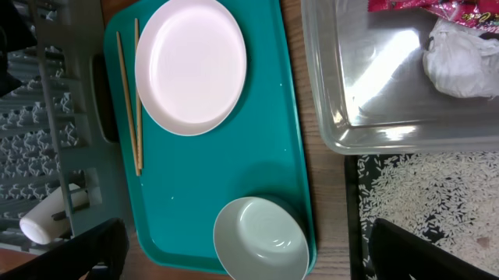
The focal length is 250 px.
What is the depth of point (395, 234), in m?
0.079
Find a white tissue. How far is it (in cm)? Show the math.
Position in the image: (461, 55)
Edges: (454, 95), (474, 30)
Size in the image = sqrt((474 - 454)^2 + (95 - 30)^2) = 68 px
Physical size ≈ 5.2 cm
Distance = focal length * physical size / size in the image = 250 * 5.2 / 68 = 19.1 cm
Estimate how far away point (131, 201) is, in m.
0.425
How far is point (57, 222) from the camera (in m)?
0.402
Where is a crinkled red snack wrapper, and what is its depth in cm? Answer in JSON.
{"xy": [477, 15], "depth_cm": 19.4}
